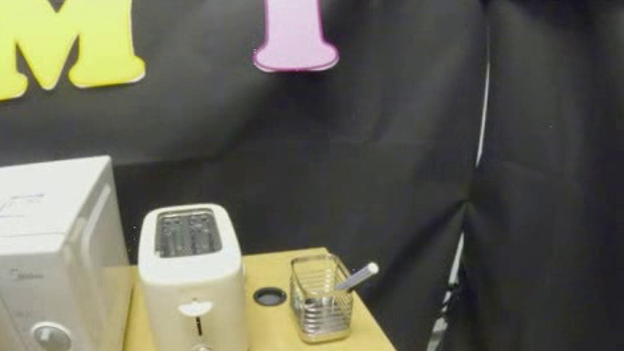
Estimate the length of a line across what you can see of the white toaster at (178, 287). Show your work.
Actual span ≈ 12.1 cm
Opposite edges: (141, 291), (244, 280)
Span in the image = √((244 - 141)² + (291 - 280)²) = 104 px
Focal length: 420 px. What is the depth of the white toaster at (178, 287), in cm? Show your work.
Depth = focal length · actual span / span in the image = 420 · 12.1 / 104 = 48.9 cm
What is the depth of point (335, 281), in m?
0.61
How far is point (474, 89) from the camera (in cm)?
83.1
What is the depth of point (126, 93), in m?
0.76
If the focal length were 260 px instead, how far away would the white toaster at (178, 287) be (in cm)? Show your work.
Depth = focal length · actual span / span in the image = 260 · 12.1 / 104 = 30.2 cm
